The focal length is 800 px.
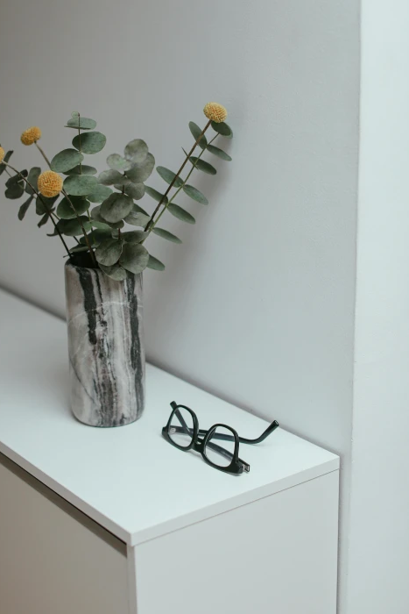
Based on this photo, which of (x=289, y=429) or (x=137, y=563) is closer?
(x=137, y=563)

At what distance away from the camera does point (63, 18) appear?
1487 millimetres

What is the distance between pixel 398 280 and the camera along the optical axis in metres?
1.04

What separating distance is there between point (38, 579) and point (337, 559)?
417 mm

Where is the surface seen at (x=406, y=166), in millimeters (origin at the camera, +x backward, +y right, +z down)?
(-1007, 256, -178)

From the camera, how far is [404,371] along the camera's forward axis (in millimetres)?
1095

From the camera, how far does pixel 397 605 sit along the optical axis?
4.01 ft

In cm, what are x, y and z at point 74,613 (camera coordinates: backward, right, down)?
(-104, -17, 40)

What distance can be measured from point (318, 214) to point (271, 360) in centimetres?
24

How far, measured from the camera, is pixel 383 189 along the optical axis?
982 millimetres

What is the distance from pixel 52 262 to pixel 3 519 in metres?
0.64

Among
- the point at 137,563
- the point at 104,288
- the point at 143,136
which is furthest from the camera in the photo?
the point at 143,136

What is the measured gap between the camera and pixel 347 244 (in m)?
0.98

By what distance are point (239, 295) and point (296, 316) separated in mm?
122

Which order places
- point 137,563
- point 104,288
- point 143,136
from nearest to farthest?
point 137,563, point 104,288, point 143,136

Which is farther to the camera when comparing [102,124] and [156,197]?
[102,124]

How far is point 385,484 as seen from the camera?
1.12 m

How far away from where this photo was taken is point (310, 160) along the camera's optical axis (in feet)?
3.31

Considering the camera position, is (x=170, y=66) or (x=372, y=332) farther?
(x=170, y=66)

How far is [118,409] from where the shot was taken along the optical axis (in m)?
1.13

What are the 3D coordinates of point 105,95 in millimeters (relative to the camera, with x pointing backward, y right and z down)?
(-1391, -173, -370)

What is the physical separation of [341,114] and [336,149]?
4 cm

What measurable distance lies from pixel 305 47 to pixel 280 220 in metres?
0.22
